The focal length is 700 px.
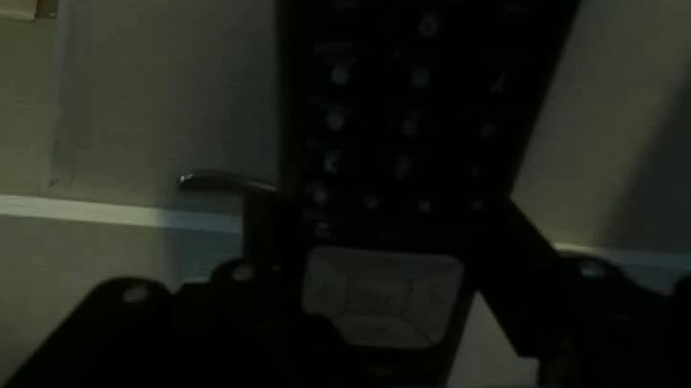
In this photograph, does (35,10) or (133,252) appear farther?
(35,10)

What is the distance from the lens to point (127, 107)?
12.31 inches

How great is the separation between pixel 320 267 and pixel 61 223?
23.8 cm

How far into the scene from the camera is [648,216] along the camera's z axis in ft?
1.525

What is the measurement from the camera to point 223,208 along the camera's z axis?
0.377m

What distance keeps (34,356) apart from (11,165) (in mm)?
871

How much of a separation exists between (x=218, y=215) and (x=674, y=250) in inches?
12.14

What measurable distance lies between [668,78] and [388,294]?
271mm

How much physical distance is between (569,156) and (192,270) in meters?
0.219

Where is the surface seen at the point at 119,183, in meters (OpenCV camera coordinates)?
(-0.115, -0.005, 0.347)

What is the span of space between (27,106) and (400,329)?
933 millimetres

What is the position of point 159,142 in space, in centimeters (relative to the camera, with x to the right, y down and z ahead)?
(-9.0, -2.5, 33.2)

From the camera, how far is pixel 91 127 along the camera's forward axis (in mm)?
317

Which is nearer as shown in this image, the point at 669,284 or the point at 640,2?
the point at 640,2

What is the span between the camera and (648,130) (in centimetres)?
40.0

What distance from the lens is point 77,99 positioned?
0.303 metres

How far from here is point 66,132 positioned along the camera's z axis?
1.036 ft

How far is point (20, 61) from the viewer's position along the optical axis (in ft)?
3.335

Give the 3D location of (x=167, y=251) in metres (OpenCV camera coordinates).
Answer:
(-0.098, 0.032, 0.380)

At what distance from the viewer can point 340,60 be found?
117mm

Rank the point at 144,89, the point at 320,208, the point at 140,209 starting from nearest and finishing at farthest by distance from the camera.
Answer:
the point at 320,208 → the point at 144,89 → the point at 140,209

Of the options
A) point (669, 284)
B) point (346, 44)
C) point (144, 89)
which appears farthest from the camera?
point (669, 284)

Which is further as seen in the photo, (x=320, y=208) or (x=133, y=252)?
(x=133, y=252)
